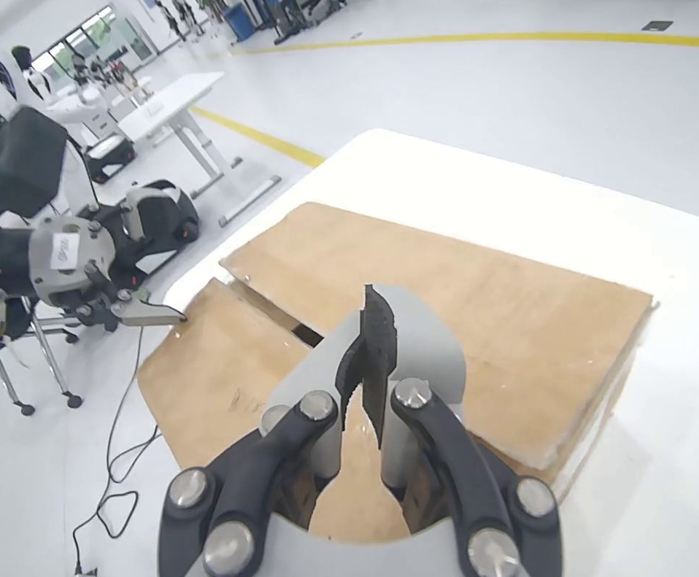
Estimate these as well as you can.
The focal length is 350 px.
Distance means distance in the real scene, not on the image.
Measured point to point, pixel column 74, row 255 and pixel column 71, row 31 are 7.21 meters apart.
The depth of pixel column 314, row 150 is 2.34 meters.
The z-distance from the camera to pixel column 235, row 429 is 0.23 meters.
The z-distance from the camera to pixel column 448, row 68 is 2.27 meters.
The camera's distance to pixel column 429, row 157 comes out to 0.63 meters.
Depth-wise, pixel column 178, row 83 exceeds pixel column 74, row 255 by 1.85 meters.
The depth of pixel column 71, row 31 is 5.19 meters.
